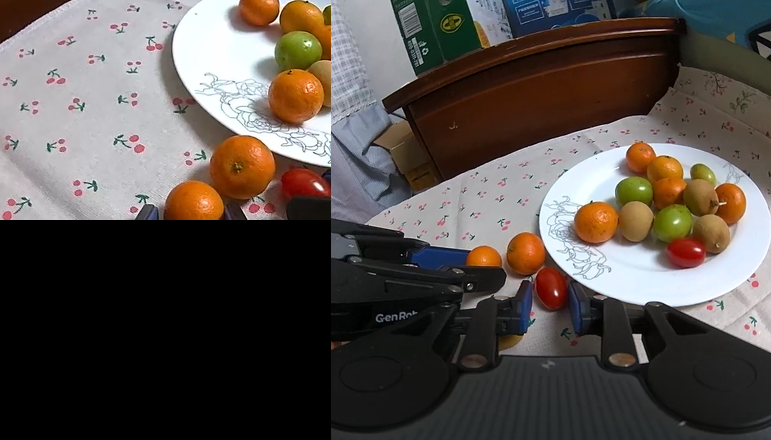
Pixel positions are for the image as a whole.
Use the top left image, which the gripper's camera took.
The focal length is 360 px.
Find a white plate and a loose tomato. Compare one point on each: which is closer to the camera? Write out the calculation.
White plate: pixel (227, 63), depth ≈ 24.2 cm
Loose tomato: pixel (304, 182), depth ≈ 16.4 cm
Depths: 16.4 < 24.2
Closer to the camera: loose tomato
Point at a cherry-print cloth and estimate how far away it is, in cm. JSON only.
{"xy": [25, 130], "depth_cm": 20.1}
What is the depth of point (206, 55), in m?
0.24
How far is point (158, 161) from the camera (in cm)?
19.3
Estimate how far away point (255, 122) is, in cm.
19.8
